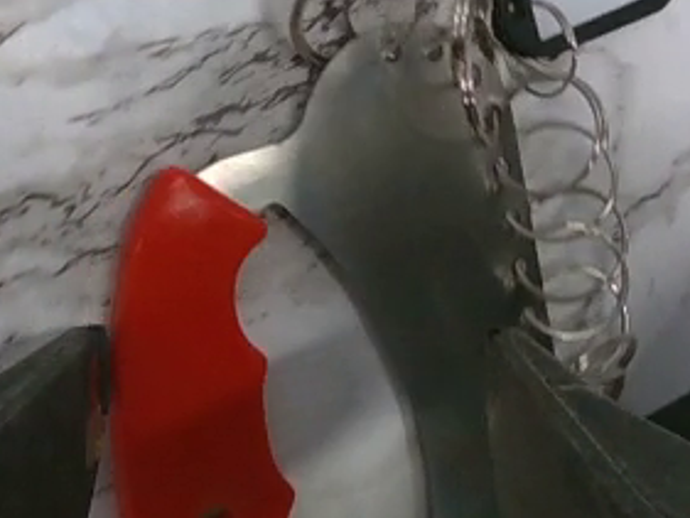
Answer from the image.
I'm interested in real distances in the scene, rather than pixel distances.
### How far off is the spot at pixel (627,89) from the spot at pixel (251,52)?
8.2 centimeters.

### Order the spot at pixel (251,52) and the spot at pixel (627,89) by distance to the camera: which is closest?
The spot at pixel (251,52).

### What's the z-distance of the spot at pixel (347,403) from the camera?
17.7 centimeters.

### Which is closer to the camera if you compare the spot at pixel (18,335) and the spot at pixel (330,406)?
The spot at pixel (18,335).

